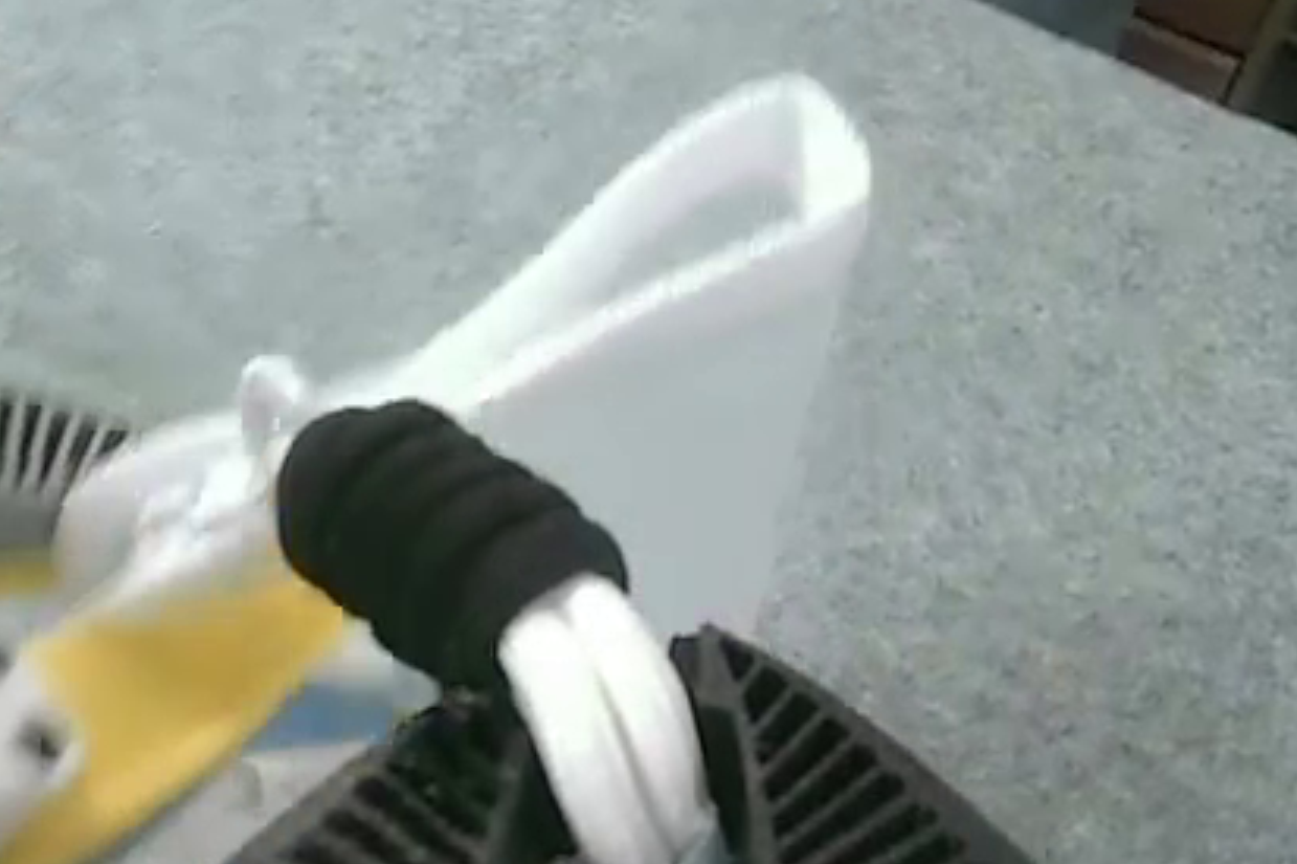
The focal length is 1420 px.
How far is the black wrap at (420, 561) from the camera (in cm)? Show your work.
Actual size ≈ 1.8 cm
Edge pixels: (369, 621), (508, 460)
Size in the image = sqrt((508 - 369)^2 + (621 - 460)^2) = 213 px
Depth = focal length * actual size / size in the image = 1420 * 1.8 / 213 = 12.0 cm
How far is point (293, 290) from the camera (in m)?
0.437
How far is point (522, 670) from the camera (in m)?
0.114
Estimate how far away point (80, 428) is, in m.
0.186
